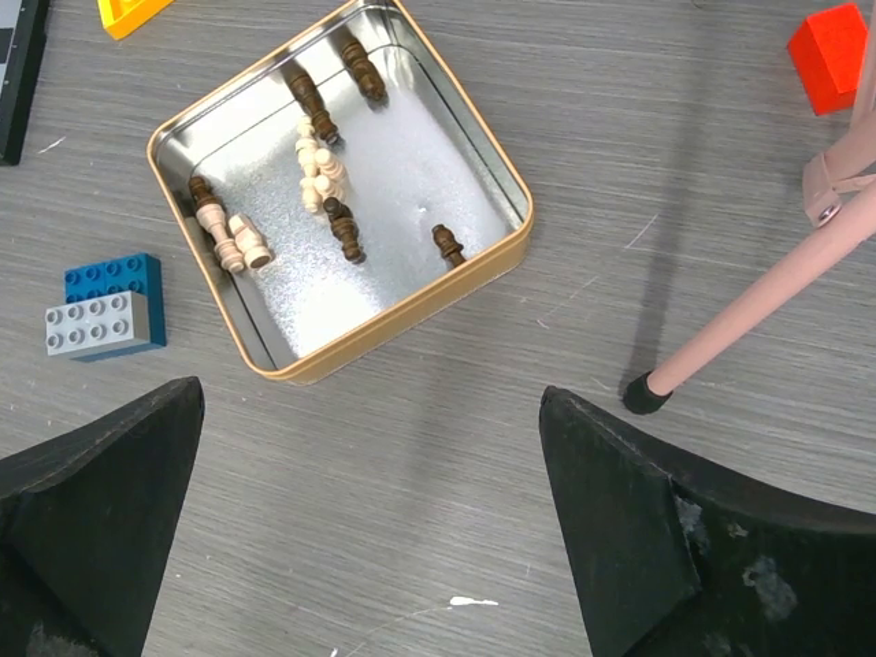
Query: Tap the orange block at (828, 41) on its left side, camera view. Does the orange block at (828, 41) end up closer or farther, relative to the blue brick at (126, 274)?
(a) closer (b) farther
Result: (b)
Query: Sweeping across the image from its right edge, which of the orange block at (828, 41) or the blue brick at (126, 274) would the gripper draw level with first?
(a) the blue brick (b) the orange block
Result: (b)
